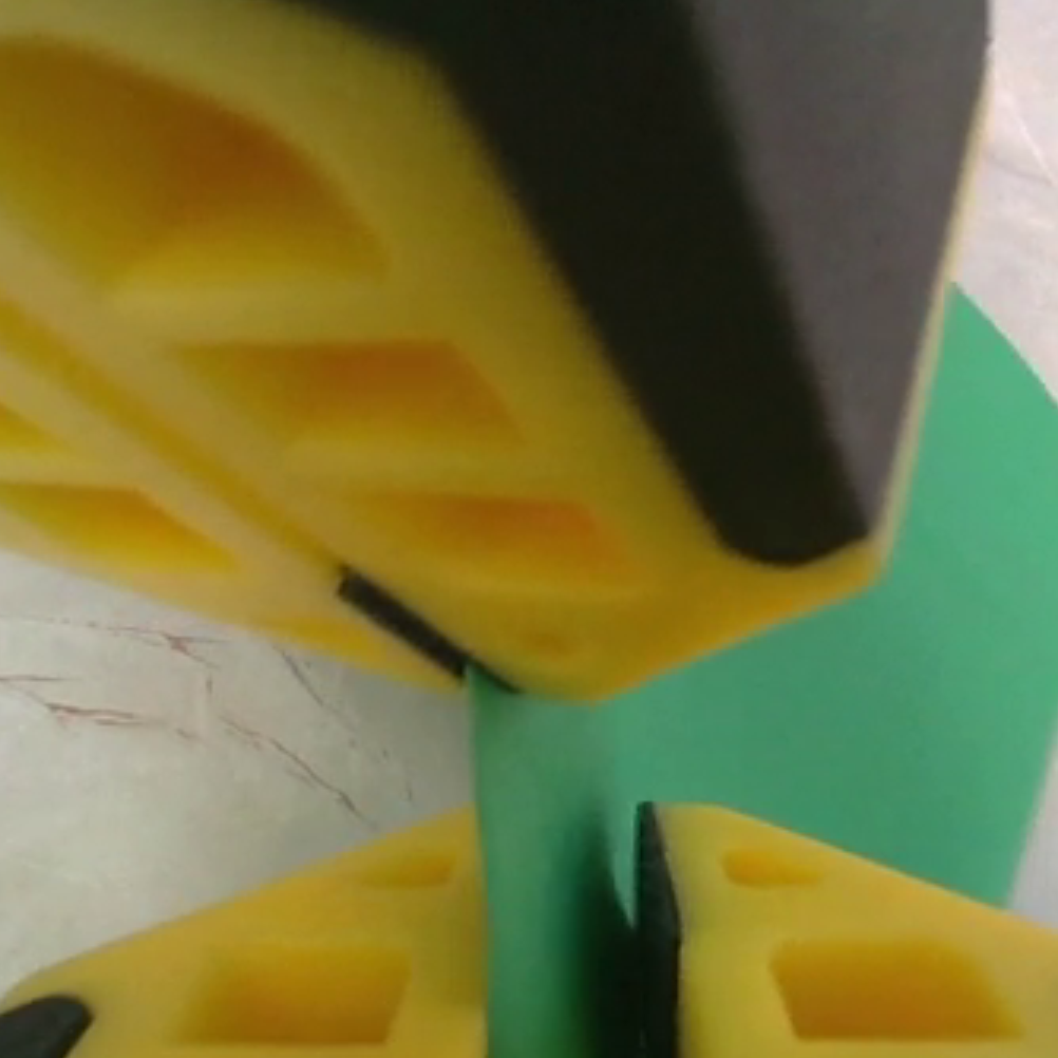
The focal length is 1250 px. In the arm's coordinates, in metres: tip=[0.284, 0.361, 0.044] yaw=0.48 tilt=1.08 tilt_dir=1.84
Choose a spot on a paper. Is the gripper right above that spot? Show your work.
Paper: at (923, 650)
Spot straight below the gripper: (475, 946)
Offset right in the image ≈ 0.053 m
Offset up in the image ≈ 0.035 m
Image right, in the arm's axes = (cos(yaw), sin(yaw)) = (cos(0.48), sin(0.48)) = (0.887, 0.462)
Image up, in the arm's axes = (-sin(yaw), cos(yaw)) = (-0.462, 0.887)
Move = offset right × image right + offset up × image up = 0.053 × (0.887, 0.462) + 0.035 × (-0.462, 0.887) = (0.031, 0.056) m
Goal = tip + move = (0.284, 0.361) + (0.031, 0.056) = (0.315, 0.417) m
Distance to move = √(0.031² + 0.056²) = 0.064 m
Lined up (within 0.02 m)? 0.064 ≥ 0.02, so no
